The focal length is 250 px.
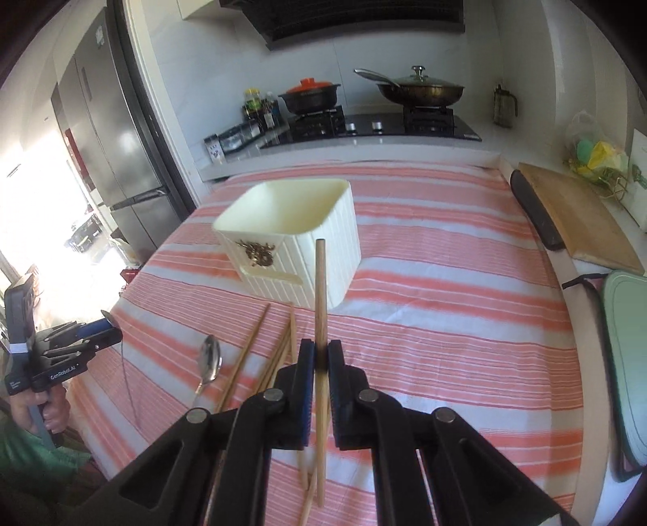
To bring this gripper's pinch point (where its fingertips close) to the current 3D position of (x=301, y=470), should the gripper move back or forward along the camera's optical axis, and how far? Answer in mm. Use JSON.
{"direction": "forward", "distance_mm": 61}

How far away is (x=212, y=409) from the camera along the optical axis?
250 mm

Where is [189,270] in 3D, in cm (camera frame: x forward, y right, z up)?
(45.5, -26.4, 1.9)

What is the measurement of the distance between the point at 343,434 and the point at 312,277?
0.729 feet

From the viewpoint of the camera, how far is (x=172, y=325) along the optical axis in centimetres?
36.2

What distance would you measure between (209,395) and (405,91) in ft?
2.92

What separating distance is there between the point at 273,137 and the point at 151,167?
0.54m

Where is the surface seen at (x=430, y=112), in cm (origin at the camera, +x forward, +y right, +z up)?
(64.1, 37.9, 56.7)

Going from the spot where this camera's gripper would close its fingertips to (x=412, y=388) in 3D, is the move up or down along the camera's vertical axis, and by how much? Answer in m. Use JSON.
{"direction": "down", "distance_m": 0.075}

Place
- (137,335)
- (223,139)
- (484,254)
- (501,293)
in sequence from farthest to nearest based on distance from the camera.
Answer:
(223,139) > (137,335) > (484,254) > (501,293)

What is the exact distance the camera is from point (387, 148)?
0.58m

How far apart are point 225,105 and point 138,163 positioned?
0.47 m

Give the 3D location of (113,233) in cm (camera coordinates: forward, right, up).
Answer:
(153.9, -174.7, 39.3)

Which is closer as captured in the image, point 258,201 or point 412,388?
point 412,388

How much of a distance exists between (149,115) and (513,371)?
1.14 meters

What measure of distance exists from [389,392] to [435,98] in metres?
0.82

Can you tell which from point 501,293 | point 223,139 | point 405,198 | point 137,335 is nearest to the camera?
point 501,293

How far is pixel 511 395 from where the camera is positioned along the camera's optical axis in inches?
7.23

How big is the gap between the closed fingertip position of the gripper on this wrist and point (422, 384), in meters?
0.16

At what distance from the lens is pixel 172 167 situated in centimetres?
75.3

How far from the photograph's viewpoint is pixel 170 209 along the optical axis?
0.95m

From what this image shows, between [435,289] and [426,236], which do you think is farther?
[426,236]

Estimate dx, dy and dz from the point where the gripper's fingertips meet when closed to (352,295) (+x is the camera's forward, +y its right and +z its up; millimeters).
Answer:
(198, 43, 15)

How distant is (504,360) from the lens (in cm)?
21.2

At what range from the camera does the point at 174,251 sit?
52.2 centimetres

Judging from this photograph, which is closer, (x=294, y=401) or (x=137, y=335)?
(x=294, y=401)

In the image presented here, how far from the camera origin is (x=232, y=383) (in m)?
0.27
